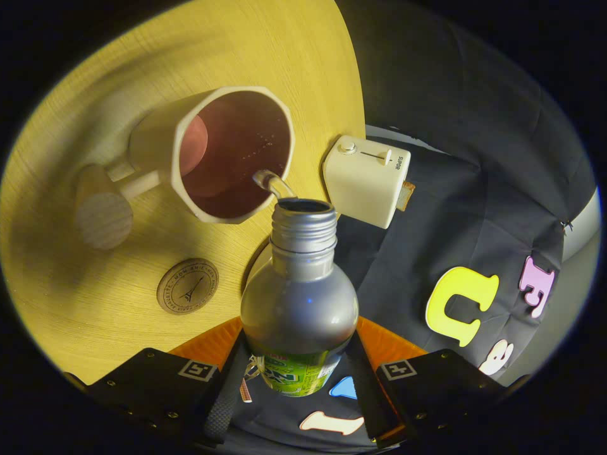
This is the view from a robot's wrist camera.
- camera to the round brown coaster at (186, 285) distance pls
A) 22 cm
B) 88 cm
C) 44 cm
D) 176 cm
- A) 22 cm
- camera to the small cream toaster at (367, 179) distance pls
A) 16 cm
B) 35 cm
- B) 35 cm
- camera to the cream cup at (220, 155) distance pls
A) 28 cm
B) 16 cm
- B) 16 cm
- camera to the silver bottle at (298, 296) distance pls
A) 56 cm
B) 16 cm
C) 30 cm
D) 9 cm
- D) 9 cm
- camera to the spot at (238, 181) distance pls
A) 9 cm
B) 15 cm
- B) 15 cm
